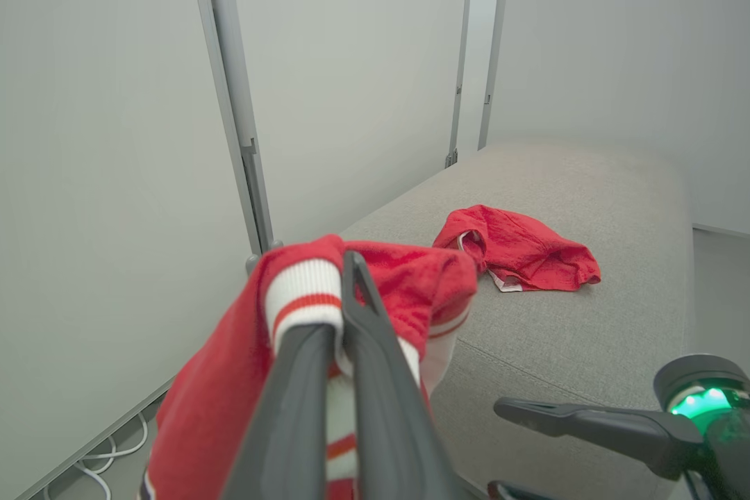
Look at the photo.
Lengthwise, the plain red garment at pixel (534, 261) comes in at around 20 cm.
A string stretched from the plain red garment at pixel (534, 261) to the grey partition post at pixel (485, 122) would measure 107 cm.
